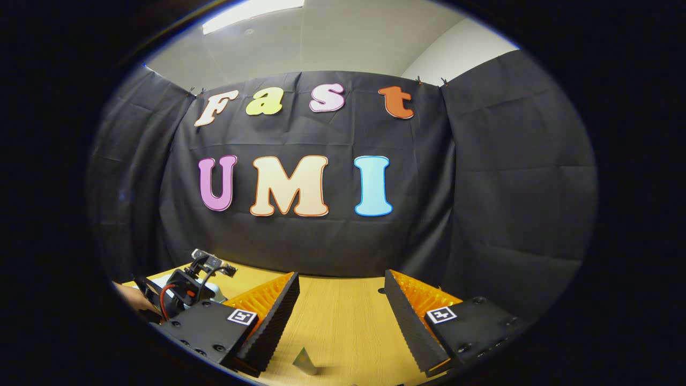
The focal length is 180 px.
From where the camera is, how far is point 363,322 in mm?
423

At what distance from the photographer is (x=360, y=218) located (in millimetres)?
767

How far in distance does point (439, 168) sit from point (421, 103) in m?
0.469

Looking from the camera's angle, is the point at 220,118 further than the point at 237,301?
Yes

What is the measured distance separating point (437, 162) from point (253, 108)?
3.549 ft

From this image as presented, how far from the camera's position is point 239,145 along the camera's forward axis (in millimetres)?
740

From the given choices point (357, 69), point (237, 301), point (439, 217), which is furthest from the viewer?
point (357, 69)

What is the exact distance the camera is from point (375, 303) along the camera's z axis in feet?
1.779

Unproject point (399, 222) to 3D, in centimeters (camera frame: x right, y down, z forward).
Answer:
(26.8, 13.3, 77.2)

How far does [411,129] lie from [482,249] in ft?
2.569

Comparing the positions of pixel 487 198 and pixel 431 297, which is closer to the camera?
pixel 431 297

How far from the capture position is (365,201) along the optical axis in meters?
0.772

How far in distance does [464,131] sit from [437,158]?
0.267 meters

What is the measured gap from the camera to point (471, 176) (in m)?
0.685

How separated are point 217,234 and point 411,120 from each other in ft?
4.130

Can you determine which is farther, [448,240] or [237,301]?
[448,240]

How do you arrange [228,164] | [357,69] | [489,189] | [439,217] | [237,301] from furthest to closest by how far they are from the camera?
1. [357,69]
2. [439,217]
3. [228,164]
4. [489,189]
5. [237,301]

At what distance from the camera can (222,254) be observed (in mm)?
717

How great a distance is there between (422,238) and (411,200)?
0.241 meters

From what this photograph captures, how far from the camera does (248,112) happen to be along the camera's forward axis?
76.7 centimetres

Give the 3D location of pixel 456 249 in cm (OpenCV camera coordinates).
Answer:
(61.4, 31.9, 73.8)

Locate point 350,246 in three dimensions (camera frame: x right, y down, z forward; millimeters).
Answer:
(37, 258, 759)

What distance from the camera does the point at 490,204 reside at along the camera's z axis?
1.862 ft
